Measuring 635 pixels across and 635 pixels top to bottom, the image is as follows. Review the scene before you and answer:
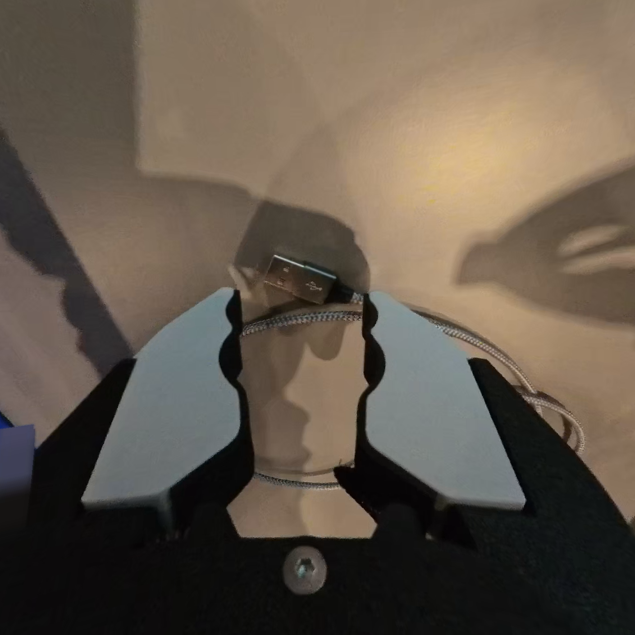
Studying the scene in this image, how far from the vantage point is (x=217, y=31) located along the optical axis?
0.331 feet

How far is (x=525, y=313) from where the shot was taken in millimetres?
161

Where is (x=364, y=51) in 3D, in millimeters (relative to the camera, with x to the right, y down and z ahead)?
(13, -77, 106)

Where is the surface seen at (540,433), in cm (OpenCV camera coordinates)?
(4.4, 2.3, 7.4)

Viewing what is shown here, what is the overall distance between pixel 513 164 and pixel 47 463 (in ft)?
0.50

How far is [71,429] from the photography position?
70 millimetres

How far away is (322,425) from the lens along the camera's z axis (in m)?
0.20

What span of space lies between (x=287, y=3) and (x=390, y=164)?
0.05 meters

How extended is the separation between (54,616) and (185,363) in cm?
5.2

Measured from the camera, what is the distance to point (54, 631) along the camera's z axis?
0.04 meters

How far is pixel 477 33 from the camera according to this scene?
0.10m

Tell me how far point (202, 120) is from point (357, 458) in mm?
108

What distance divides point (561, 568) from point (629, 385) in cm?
18.3

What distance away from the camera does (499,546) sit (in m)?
0.06

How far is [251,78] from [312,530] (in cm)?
26.9

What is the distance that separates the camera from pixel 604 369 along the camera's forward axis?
183 mm

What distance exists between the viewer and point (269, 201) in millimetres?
128

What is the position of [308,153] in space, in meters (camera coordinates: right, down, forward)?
(-0.003, -0.054, 0.120)
